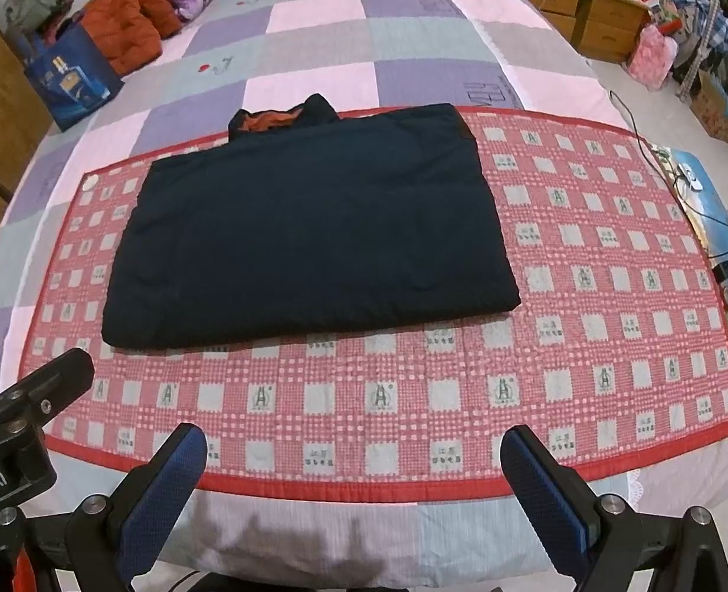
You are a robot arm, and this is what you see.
Q: What distance is there between the spot at pixel x=364, y=167 and the spot at pixel x=505, y=551? [centimetres]
A: 58.3 centimeters
Q: Find the distance between the spot at pixel x=200, y=375 and the camera. [centimetres]
A: 48.8 centimeters
Q: How far back from the lens is the spot at pixel x=462, y=308? [centimetres]
A: 46.7 centimeters
Q: What distance is the spot at pixel x=368, y=87 from the camera at? [centimetres]
A: 74.6 centimeters
Q: So how far away from us is the spot at pixel x=505, y=551 in this picture? [centimetres]
A: 36.2 centimeters
